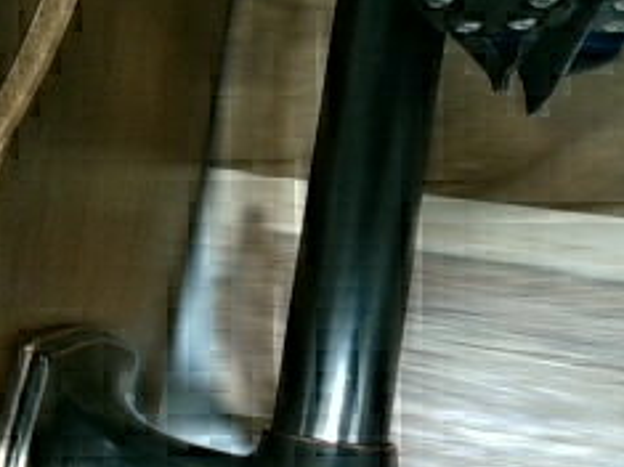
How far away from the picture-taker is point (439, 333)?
208mm

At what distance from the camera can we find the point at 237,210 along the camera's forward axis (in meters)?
0.221

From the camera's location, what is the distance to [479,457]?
20.2cm

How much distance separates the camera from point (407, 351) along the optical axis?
209 mm

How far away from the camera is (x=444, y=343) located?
8.16 inches

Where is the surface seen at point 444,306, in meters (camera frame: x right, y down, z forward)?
(0.034, 0.019, 0.209)

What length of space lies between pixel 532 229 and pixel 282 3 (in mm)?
91

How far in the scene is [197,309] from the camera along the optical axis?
21.8 centimetres

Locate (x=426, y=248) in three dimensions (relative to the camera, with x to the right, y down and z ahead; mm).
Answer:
(30, 4, 211)

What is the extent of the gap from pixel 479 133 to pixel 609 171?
3.5cm

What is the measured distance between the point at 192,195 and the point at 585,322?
10.6cm

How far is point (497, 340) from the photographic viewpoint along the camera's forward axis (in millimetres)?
205

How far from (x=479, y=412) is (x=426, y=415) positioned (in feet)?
0.044

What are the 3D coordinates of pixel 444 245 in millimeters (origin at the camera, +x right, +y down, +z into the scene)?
(34, 3, 211)

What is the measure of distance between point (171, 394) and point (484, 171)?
0.100 m

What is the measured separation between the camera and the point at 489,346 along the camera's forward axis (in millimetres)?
205

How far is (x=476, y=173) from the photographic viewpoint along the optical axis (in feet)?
0.695

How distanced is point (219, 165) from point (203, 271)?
0.029 metres
